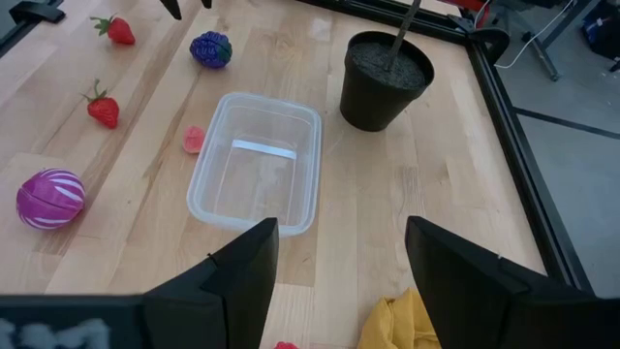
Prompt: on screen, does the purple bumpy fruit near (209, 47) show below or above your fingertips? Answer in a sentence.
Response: In the image, the purple bumpy fruit near (209, 47) is above the fingertips.

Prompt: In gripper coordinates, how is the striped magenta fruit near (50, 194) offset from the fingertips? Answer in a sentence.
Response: You'd move 23.5 cm left, 5.3 cm down and 14.9 cm forward.

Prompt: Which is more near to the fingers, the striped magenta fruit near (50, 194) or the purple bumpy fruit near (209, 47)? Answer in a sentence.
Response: The striped magenta fruit is the closer one.

